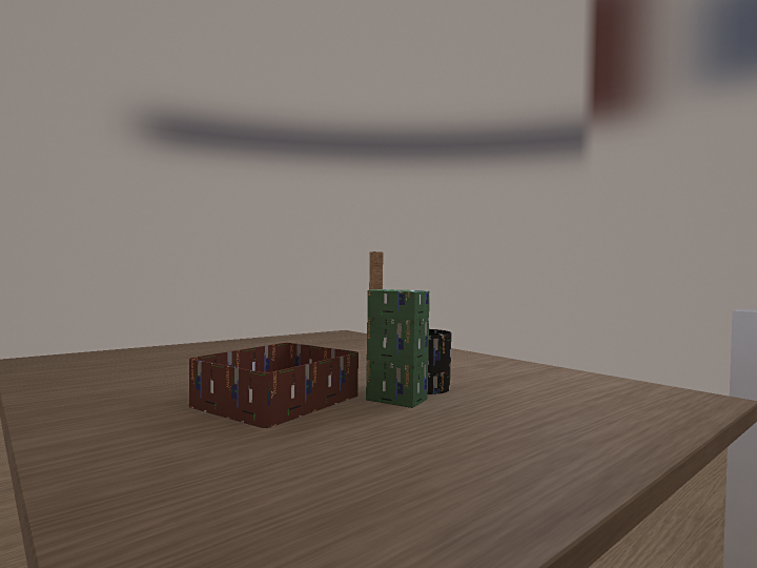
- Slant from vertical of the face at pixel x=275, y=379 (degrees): 0
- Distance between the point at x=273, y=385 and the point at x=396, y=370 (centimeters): 19.4
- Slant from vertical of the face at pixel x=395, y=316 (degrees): 0
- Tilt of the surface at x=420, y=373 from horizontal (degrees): 90
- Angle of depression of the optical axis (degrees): 1
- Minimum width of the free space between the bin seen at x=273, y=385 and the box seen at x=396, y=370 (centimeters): 2.4
